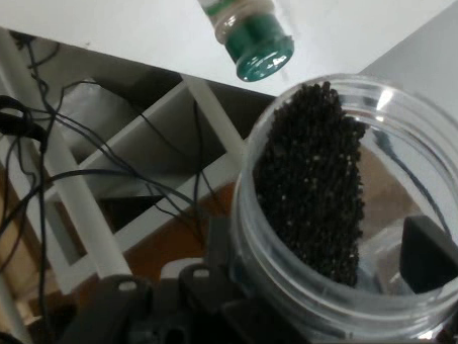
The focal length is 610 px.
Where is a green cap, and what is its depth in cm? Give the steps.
Pixel: (258, 46)
Opposite edges: (240, 25), (276, 71)
Span in pixels = sqrt((276 - 240)^2 + (71 - 25)^2) = 58 px
Physical span: about 3.4 cm
Depth = focal length * physical span / span in pixels = 610 * 3.4 / 58 = 35.8 cm
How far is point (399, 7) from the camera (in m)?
0.66
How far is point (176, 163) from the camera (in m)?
1.64
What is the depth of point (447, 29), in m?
1.04
